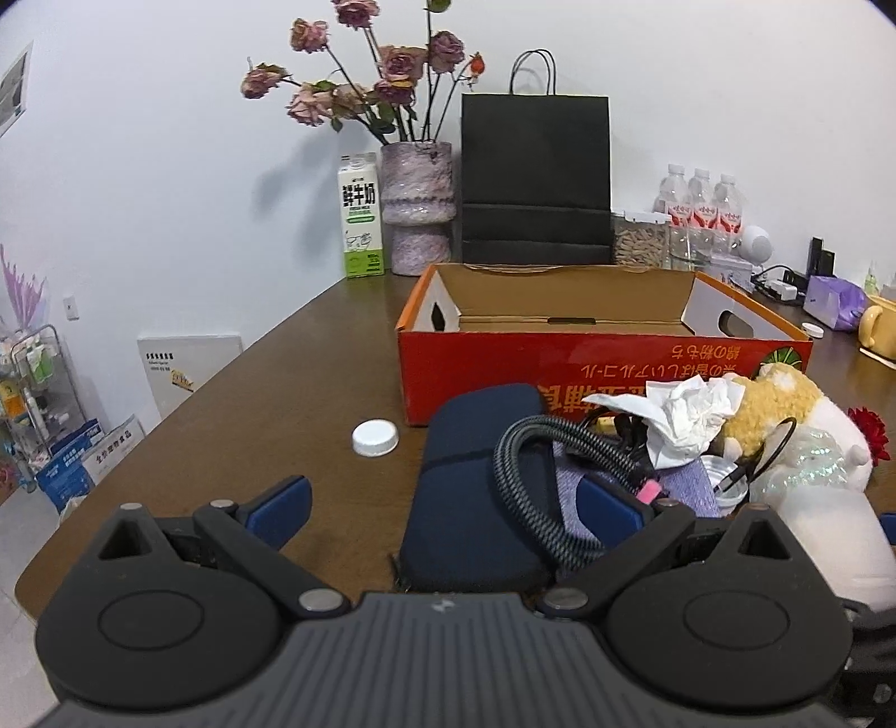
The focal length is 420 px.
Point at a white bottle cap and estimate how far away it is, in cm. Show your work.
Position in the image: (376, 438)
Opposite edges: (351, 438), (399, 438)
Size in the image = 399 - 351 = 48 px
Physical size ~ 3.2 cm
Distance from the camera = focal length * physical size / size in the image = 420 * 3.2 / 48 = 28.0 cm
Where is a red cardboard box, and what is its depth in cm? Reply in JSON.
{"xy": [594, 359], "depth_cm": 25.7}
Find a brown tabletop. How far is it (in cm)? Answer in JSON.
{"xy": [236, 392], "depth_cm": 35.7}
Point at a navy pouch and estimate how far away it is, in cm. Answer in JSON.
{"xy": [465, 504], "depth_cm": 17.7}
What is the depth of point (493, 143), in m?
0.623
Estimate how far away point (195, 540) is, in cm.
8.1
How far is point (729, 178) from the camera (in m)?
0.630
